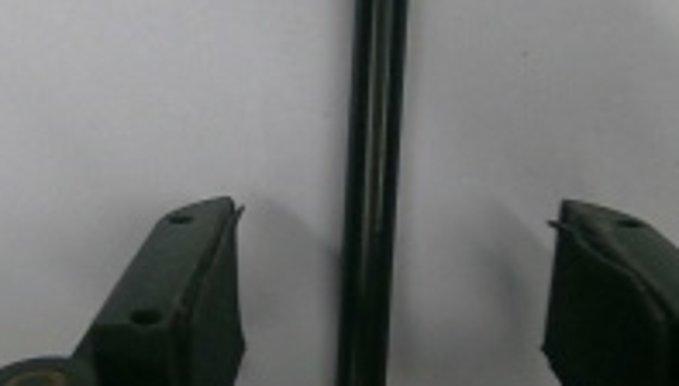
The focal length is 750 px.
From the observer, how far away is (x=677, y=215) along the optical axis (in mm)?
114

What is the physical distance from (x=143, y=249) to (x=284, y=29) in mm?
41

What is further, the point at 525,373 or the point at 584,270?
the point at 525,373

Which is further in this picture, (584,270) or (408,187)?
(408,187)

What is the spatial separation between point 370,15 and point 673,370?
2.39 inches

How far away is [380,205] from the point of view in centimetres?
10.5

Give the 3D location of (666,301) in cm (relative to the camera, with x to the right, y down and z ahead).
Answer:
(3.1, 1.0, 7.0)

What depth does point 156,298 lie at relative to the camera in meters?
0.071

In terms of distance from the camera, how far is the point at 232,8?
0.352ft

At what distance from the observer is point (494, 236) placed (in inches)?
4.40

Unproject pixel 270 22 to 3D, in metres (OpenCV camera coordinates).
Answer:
(-0.010, -0.024, 0.108)

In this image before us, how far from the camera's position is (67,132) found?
10.6 centimetres

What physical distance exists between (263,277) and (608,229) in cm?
4.9

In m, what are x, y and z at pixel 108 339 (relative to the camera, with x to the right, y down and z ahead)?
(-0.021, 0.013, 0.066)

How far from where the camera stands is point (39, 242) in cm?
10.7

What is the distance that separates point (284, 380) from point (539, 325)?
0.130 feet

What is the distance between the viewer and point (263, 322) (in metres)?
0.110

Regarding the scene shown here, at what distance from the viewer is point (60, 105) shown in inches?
4.17

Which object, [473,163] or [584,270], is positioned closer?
[584,270]

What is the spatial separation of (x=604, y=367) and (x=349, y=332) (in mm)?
38
